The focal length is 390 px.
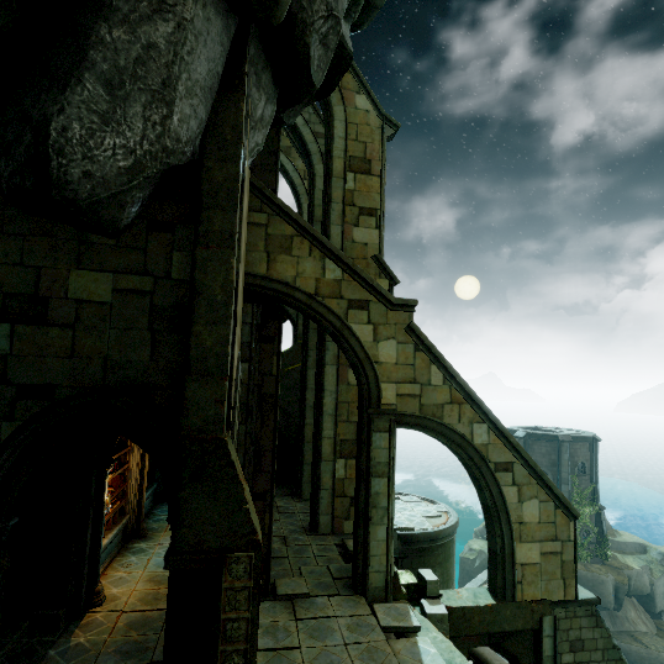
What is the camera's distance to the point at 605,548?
31.4 meters

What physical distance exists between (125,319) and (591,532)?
128 feet

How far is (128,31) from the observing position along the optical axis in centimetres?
489

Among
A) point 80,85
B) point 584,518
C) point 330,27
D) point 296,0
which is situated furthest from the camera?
point 584,518

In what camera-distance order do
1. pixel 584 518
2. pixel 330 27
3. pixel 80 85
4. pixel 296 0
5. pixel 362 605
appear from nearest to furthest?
pixel 80 85 → pixel 296 0 → pixel 330 27 → pixel 362 605 → pixel 584 518

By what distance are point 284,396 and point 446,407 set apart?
11.4 m

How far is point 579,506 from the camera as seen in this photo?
31.7 meters

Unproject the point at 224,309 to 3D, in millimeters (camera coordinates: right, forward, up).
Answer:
(-1556, 5676, 318)

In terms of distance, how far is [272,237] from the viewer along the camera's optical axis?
1012 cm

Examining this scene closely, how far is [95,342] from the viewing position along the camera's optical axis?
5361mm

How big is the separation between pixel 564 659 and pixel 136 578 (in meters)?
11.7

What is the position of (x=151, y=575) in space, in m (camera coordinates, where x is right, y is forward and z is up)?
(-4.80, 10.17, -6.49)

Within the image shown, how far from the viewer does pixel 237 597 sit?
16.7 ft

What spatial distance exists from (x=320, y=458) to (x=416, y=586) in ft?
16.1

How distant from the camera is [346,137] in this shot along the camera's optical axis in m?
15.5

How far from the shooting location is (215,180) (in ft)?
19.3

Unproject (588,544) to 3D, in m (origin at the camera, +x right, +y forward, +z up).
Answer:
(20.60, 31.46, -17.19)

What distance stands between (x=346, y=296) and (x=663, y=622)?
1550 inches

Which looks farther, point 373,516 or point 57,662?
point 373,516

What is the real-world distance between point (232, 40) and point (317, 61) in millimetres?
2181

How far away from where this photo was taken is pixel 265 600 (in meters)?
9.13

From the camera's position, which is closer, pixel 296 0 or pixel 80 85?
pixel 80 85

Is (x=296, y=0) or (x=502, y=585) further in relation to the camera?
(x=502, y=585)
